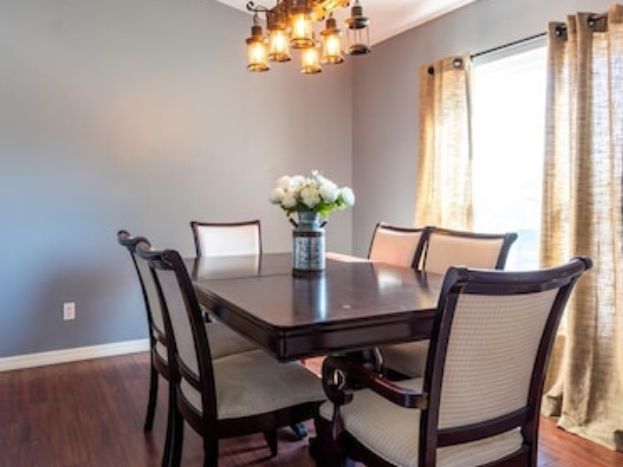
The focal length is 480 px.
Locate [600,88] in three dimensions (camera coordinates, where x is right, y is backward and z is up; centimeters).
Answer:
(145, -264, 75)

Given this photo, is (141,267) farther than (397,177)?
No

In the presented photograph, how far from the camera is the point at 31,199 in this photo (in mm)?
3085

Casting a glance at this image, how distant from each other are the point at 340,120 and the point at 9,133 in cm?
276

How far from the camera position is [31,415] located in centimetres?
247

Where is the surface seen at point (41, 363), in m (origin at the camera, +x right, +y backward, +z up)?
(-1.87, -3.17, -0.90)

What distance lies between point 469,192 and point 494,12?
1187 millimetres

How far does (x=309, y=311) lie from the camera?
5.01ft

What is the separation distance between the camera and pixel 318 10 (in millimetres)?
2041

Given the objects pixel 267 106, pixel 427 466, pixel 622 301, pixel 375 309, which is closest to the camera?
pixel 427 466

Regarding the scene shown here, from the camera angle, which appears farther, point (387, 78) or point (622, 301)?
point (387, 78)

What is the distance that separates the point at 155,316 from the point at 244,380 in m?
0.60

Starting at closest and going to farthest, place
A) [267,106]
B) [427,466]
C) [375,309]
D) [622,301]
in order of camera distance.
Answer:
[427,466], [375,309], [622,301], [267,106]

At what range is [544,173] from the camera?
2878mm

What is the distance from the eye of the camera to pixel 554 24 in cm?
279

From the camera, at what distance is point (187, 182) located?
370cm

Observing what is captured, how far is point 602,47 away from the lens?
2.66 metres

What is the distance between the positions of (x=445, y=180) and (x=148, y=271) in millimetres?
2404

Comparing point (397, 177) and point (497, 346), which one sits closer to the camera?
point (497, 346)

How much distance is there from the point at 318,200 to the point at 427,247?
33.9 inches

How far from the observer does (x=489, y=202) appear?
138 inches

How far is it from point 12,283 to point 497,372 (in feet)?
9.85

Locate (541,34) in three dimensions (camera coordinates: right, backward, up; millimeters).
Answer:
(1343, -3018, 1186)
